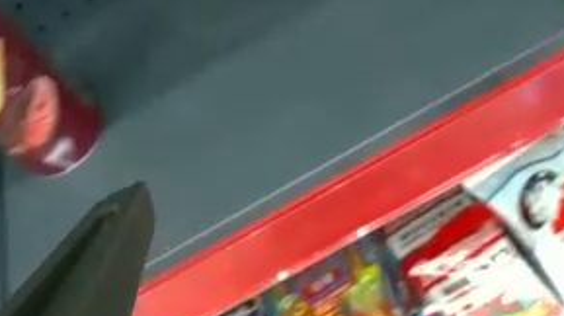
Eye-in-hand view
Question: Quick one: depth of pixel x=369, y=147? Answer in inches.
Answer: 14 in

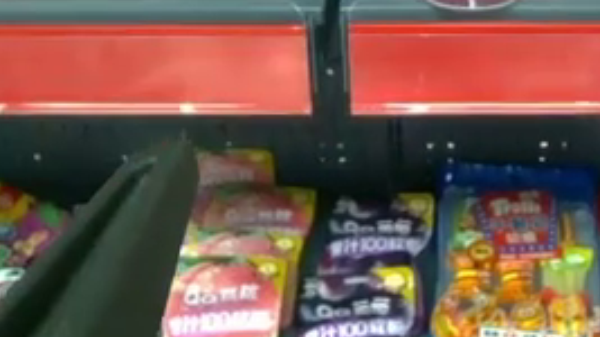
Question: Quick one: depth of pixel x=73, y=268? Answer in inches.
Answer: 4 in

